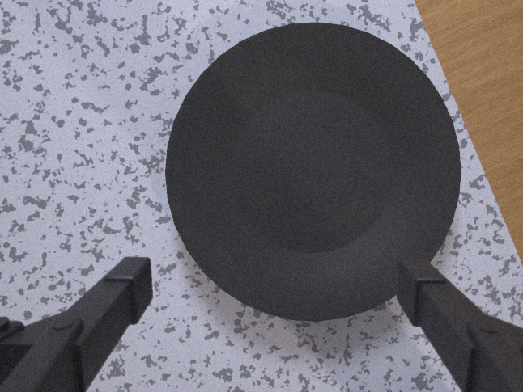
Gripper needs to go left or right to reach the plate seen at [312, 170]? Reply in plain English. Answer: To grasp the plate seen at [312, 170], the jaws have to slide right.
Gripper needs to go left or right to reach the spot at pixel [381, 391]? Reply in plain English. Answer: To grasp the spot at pixel [381, 391], the jaws have to slide right.
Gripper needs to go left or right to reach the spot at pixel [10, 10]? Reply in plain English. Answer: To grasp the spot at pixel [10, 10], the jaws have to slide left.
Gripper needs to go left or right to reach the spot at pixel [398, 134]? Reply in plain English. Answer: To grasp the spot at pixel [398, 134], the jaws have to slide right.
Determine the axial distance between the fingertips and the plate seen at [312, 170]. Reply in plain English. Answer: The approach-axis offset between the TCP and the plate seen at [312, 170] is 0.219 m.
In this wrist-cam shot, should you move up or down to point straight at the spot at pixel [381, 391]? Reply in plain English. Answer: From the wrist cam's viewpoint, getting the tool on the spot at pixel [381, 391] means going down.
